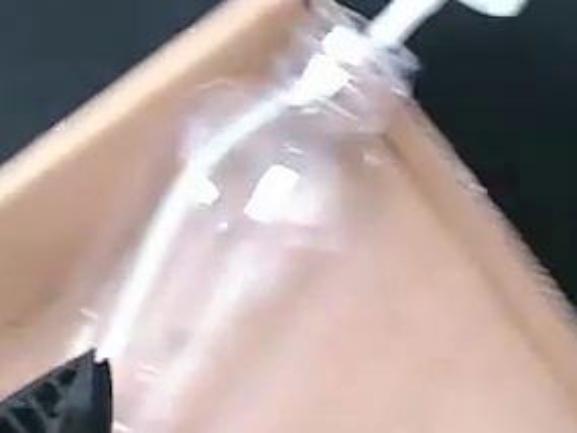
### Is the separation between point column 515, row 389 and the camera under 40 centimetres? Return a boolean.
true

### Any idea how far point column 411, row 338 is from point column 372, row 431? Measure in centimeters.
2.2

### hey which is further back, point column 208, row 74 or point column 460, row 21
point column 460, row 21

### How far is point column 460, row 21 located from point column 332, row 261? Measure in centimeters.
5.9

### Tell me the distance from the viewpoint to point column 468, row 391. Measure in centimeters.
19.8

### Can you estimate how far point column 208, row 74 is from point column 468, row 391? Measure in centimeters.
8.5

